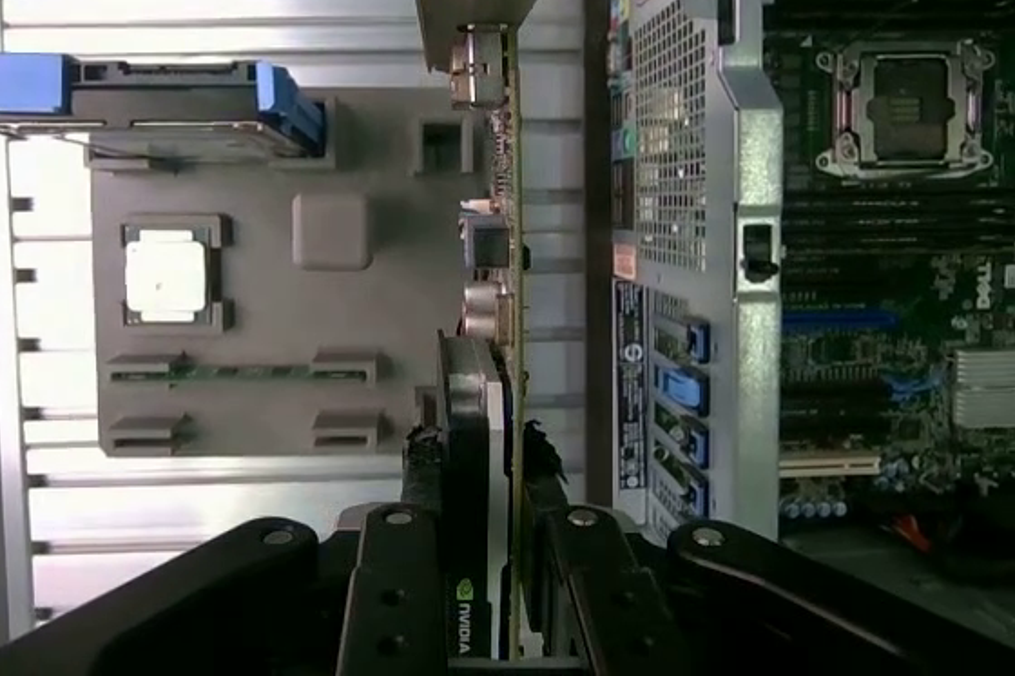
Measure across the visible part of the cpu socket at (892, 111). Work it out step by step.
Real span: about 8.4 cm
Endpoints: (834, 111), (981, 111)
Span in pixels = 981 - 834 = 147 px
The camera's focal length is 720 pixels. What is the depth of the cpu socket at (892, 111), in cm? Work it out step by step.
Depth = focal length * real span / span in pixels = 720 * 8.4 / 147 = 41.1 cm
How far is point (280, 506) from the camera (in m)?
0.412
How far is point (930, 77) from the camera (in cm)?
39.1
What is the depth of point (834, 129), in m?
0.391
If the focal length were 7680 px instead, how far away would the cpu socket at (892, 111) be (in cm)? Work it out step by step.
Depth = focal length * real span / span in pixels = 7680 * 8.4 / 147 = 438.9 cm
